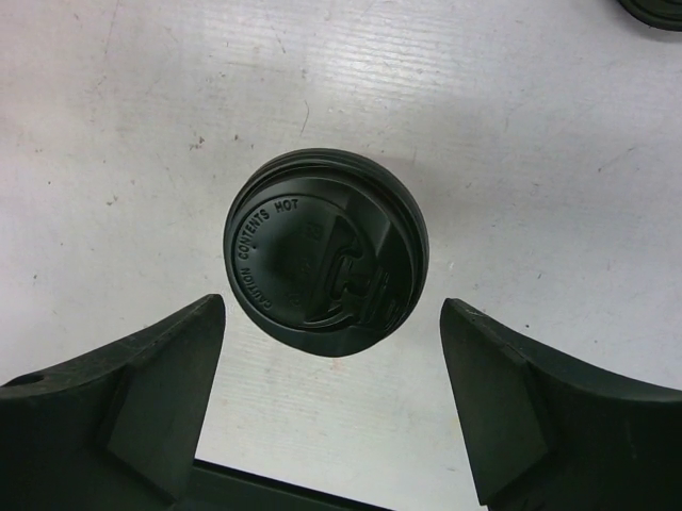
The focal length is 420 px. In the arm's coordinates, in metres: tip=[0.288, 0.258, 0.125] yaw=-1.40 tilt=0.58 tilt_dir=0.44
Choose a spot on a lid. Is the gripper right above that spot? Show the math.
Lid: pixel (325, 250)
Where the gripper would land: (338, 289)
Offset right in the image ≈ -0.004 m
Offset up in the image ≈ 0.016 m
Image right, in the arm's axes = (cos(yaw), sin(yaw)) = (cos(-1.40), sin(-1.40)) = (0.170, -0.985)
Image up, in the arm's axes = (-sin(yaw), cos(yaw)) = (0.985, 0.170)
Move = offset right × image right + offset up × image up = -0.004 × (0.170, -0.985) + 0.016 × (0.985, 0.170) = (0.015, 0.007) m
New position = tip + move = (0.288, 0.258) + (0.015, 0.007) = (0.303, 0.265) m
Length of the move = √(0.015² + 0.007²) = 0.017 m
Lined up (within 0.02 m)? 0.017 < 0.02, so yes
